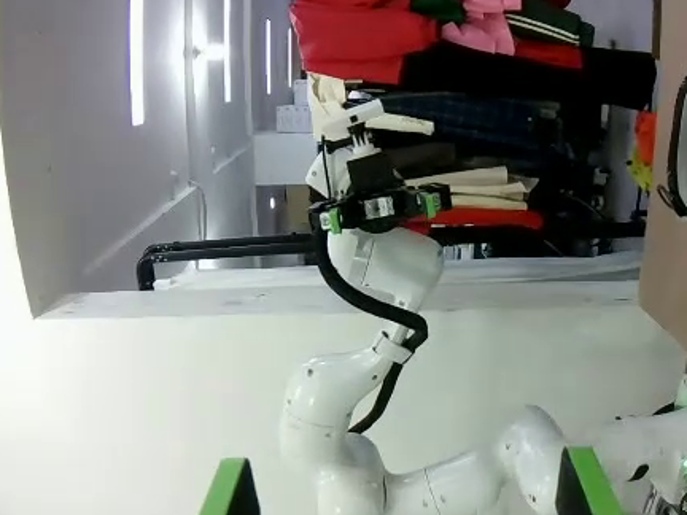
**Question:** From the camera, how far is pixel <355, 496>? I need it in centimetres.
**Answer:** 82.3 cm

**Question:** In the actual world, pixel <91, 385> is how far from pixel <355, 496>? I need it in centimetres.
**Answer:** 148.8 cm

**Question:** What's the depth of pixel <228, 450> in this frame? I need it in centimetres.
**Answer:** 201.2 cm

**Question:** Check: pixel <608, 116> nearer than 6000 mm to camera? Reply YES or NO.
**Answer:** YES

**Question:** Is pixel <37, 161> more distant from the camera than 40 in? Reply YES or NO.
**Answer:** YES

